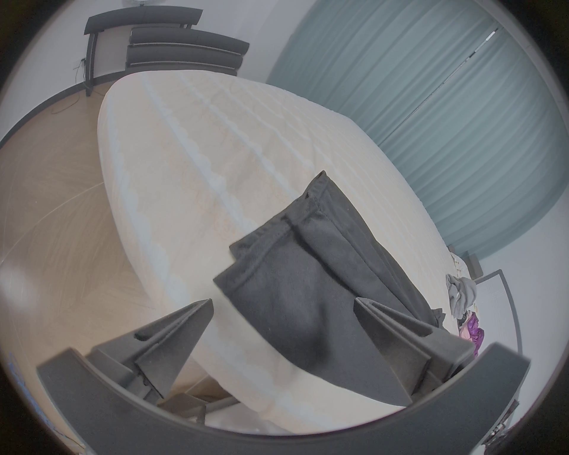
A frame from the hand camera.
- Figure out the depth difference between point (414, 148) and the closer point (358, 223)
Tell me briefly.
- Point (414, 148) sits 32.8 inches further back.
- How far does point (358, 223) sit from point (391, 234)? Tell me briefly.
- About 5.5 inches, straight-line.
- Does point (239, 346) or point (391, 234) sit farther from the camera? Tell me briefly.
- That would be point (391, 234).
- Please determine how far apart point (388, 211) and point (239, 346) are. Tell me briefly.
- Looks like 16.1 inches.
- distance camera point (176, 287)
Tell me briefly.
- I'd say 3.5 inches.
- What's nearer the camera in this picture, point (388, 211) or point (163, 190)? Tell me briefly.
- Looks like point (163, 190).
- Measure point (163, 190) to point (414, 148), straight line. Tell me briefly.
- About 68.9 inches apart.
